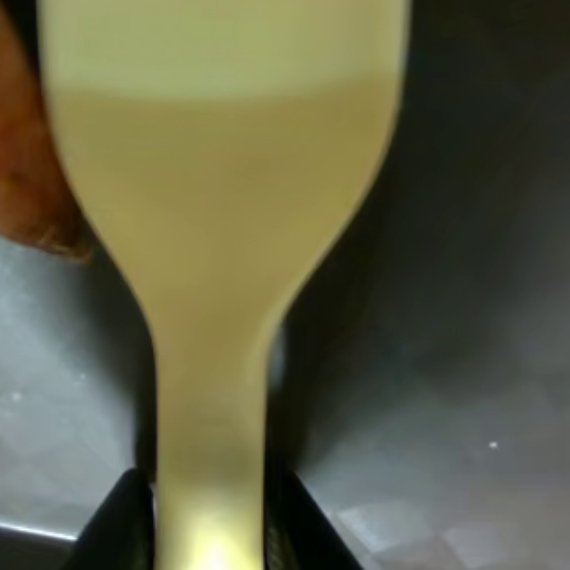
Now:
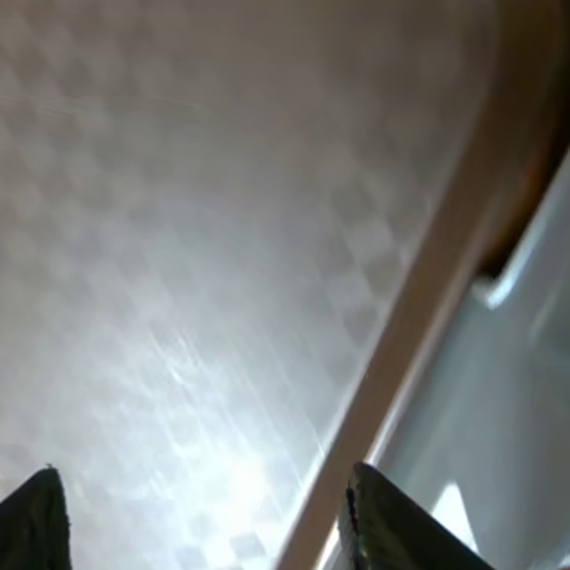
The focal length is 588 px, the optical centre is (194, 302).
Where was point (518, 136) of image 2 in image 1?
out of view
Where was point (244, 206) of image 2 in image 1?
out of view
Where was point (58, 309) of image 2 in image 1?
out of view
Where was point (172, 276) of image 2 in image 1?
out of view
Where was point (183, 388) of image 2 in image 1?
out of view
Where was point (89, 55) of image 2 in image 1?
out of view
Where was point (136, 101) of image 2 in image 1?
out of view
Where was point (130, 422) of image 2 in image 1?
out of view
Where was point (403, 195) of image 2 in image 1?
out of view
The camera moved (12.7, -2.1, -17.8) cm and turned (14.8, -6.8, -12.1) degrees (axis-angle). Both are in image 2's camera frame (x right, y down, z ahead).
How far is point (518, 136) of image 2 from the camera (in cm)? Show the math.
In image 1: out of view, so can't triangulate
Depth by eye ≈ 15.8 cm
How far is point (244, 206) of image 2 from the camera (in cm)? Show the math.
In image 1: out of view, so can't triangulate
Depth by eye ≈ 18.6 cm
